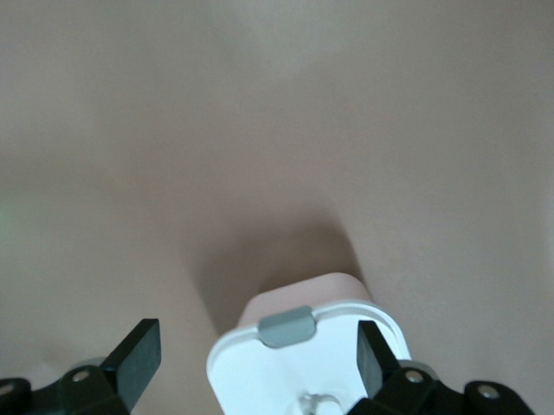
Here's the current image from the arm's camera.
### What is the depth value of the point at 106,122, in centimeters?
It's 48.3 centimeters away.

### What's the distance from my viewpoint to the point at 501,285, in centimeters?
Close to 50.6 centimeters.

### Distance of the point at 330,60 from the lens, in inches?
17.4 inches, roughly.

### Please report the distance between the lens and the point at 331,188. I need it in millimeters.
Approximately 486 millimeters.

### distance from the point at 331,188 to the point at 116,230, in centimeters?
About 34.0 centimeters, straight-line.

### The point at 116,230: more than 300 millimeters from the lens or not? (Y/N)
Y.

